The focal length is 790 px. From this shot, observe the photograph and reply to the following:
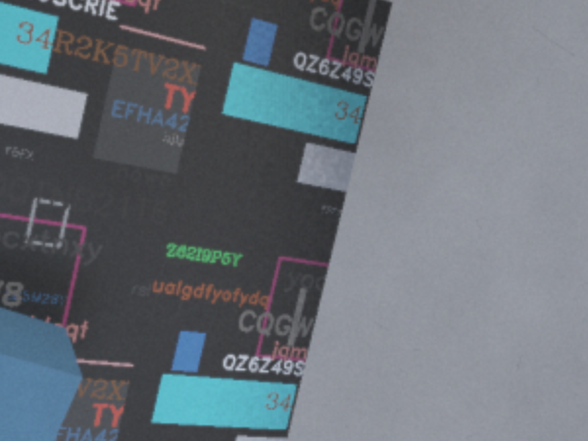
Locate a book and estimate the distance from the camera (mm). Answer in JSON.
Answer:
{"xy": [100, 212], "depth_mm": 239}

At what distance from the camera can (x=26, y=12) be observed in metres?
0.219

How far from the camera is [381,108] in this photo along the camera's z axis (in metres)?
0.298

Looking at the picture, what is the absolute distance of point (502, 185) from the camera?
327 mm

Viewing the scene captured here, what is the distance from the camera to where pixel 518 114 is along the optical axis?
1.058 ft

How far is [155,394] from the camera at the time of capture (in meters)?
0.259

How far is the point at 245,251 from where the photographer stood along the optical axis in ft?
0.852
